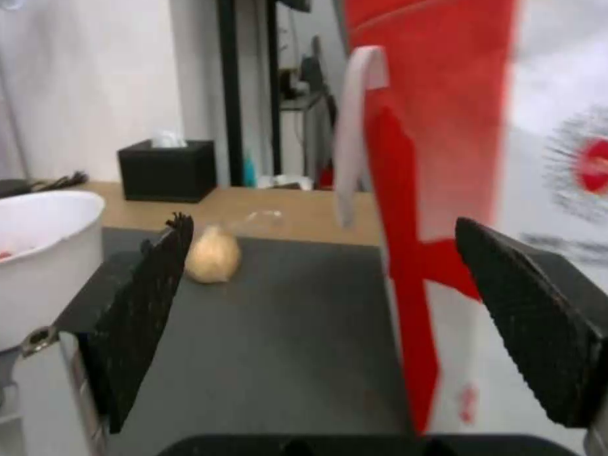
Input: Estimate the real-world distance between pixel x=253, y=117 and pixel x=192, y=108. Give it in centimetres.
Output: 37.5 cm
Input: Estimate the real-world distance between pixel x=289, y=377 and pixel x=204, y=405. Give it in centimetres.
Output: 8.7 cm
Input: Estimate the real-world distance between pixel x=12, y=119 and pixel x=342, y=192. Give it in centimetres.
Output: 111.1 cm
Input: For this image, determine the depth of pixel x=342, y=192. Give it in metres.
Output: 0.272 m
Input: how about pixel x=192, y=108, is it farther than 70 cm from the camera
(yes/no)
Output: yes
